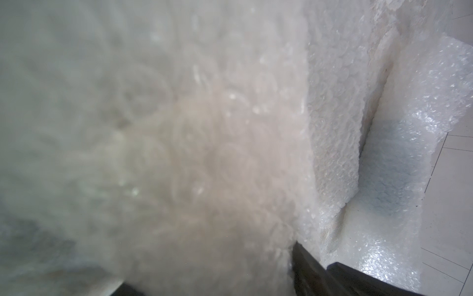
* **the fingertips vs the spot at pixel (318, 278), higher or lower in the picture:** higher
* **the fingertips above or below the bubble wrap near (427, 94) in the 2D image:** below
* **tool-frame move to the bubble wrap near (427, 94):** right: 0.221 meters, up: 0.058 meters, forward: 0.131 meters
